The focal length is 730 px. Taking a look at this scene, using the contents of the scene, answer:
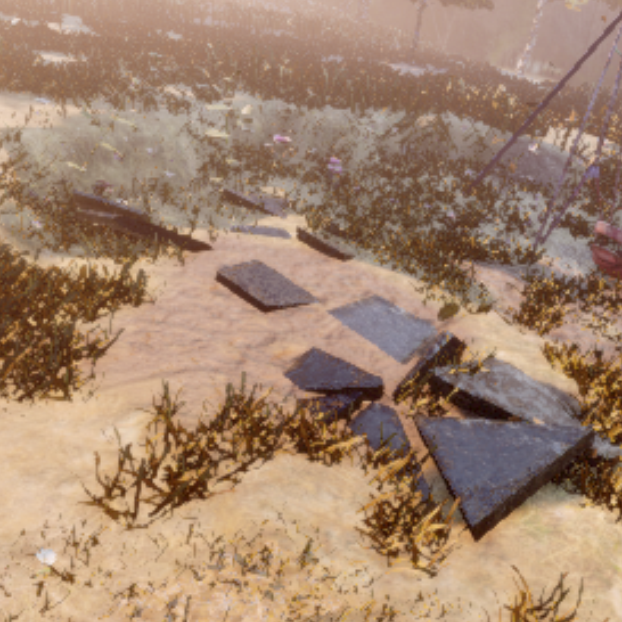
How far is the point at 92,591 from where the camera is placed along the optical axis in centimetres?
526

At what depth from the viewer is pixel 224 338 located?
9.48 meters

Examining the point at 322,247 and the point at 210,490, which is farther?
the point at 322,247

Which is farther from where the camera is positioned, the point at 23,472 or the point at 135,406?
the point at 135,406

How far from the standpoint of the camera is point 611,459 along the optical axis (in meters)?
7.40

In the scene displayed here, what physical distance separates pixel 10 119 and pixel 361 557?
36.4 ft

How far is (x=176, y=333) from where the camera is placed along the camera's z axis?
9446 millimetres

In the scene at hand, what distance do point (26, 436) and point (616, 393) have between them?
634cm

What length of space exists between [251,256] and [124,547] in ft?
23.7

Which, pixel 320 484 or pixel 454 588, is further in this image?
pixel 320 484

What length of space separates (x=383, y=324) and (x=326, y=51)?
2783 centimetres

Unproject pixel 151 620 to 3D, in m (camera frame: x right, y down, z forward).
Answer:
(-0.96, 1.97, 5.02)

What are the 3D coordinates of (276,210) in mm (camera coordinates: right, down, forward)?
(-555, -1980, 14472)

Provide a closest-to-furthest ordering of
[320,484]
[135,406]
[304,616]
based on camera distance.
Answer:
[304,616] < [320,484] < [135,406]

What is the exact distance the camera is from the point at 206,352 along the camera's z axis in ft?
29.6

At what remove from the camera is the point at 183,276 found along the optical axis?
1107cm

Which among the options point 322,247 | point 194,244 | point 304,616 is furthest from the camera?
point 322,247

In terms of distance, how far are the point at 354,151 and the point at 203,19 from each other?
2365cm

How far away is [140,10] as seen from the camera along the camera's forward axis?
35.8m

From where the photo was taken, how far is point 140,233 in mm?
11713

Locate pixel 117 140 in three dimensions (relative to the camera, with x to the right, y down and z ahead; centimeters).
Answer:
(-352, -329, 1467)

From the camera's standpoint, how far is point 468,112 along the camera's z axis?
23952 millimetres

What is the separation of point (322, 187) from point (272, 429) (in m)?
9.81
